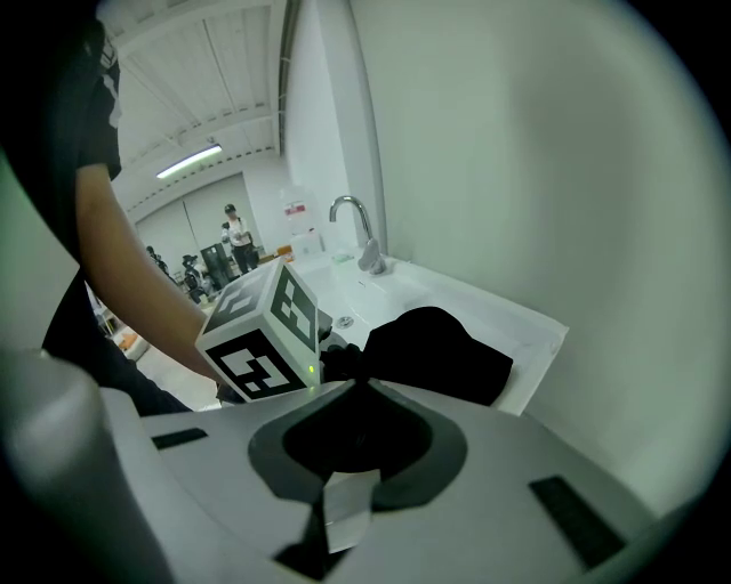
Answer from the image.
In the real scene, pixel (368, 130) and pixel (327, 278) are separated by 69.9 cm, point to point.
Of pixel (327, 278) and pixel (426, 234), the one in front from the camera's view is pixel (426, 234).
Along the camera's viewing axis, pixel (367, 161) is 64.3 cm out.
The camera's distance to pixel (214, 251) comes out to 294.8 cm.
